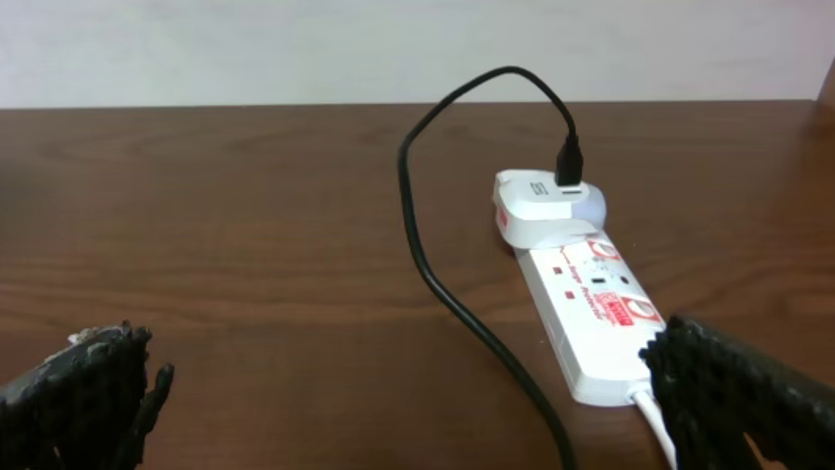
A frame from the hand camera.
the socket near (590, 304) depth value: 11.7 inches
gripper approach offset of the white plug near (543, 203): 9.0 inches
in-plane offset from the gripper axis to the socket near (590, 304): Right: 4.6 inches, then down: 4.6 inches
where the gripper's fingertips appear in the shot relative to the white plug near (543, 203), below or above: Below
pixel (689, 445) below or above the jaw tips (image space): Below
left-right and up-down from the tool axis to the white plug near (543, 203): Right: 3.9 inches, then down: 3.1 inches
